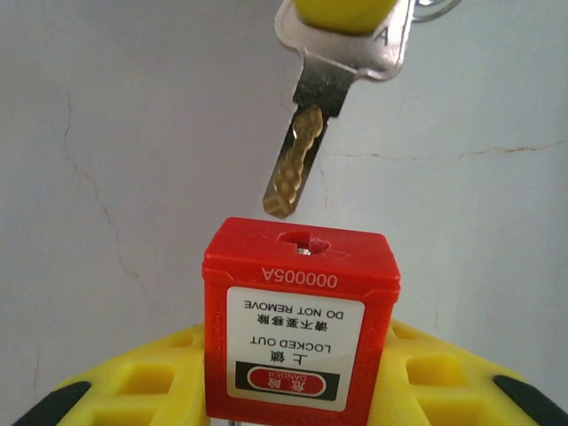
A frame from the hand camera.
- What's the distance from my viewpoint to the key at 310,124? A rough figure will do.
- approximately 0.07 meters
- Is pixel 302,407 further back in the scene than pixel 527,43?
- no
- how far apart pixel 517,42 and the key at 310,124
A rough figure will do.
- approximately 0.20 meters
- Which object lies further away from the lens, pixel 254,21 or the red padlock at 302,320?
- pixel 254,21
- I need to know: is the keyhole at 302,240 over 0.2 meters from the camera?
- no
